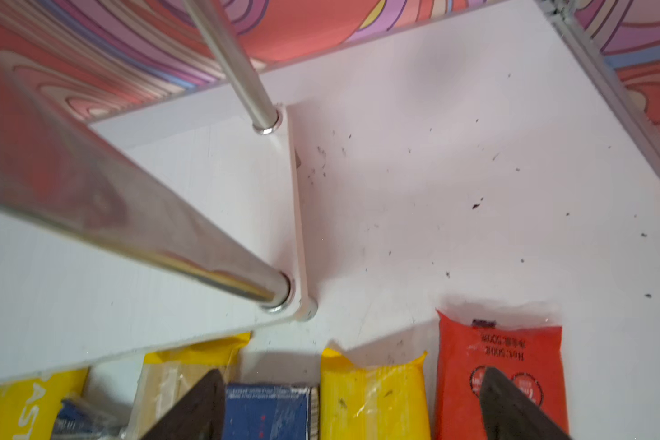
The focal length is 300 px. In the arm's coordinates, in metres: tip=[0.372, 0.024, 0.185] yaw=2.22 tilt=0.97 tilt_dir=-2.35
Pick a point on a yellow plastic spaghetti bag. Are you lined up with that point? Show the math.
Yellow plastic spaghetti bag: at (372, 414)
Spot straight below the gripper: (384, 383)
Error right in the image ≈ -0.010 m
Error up in the image ≈ -0.019 m
Image right, in the arm's axes = (cos(yaw), sin(yaw)) = (cos(2.22), sin(2.22)) = (-0.605, 0.797)
Image up, in the arm's axes = (-sin(yaw), cos(yaw)) = (-0.797, -0.605)
Move = error right × image right + error up × image up = -0.010 × (-0.605, 0.797) + (-0.019) × (-0.797, -0.605) = (0.021, 0.004) m
Goal = tip + move = (0.372, 0.024) + (0.021, 0.004) = (0.393, 0.028) m
Distance to move = √(0.021² + 0.004²) = 0.021 m
Lined up (within 0.02 m)? 0.021 ≥ 0.02, so no
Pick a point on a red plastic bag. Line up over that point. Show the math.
Red plastic bag: at (494, 349)
Spot straight below the gripper: (384, 383)
Error right in the image ≈ 0.080 m
Error up in the image ≈ 0.019 m
Image right, in the arm's axes = (cos(yaw), sin(yaw)) = (cos(2.22), sin(2.22)) = (-0.605, 0.797)
Image up, in the arm's axes = (-sin(yaw), cos(yaw)) = (-0.797, -0.605)
Move = error right × image right + error up × image up = 0.080 × (-0.605, 0.797) + 0.019 × (-0.797, -0.605) = (-0.064, 0.052) m
Goal = tip + move = (0.372, 0.024) + (-0.064, 0.052) = (0.308, 0.076) m
Distance to move = √((-0.064)² + 0.052²) = 0.082 m
Lined up before moving (within 0.02 m)? 0.082 ≥ 0.02, so no
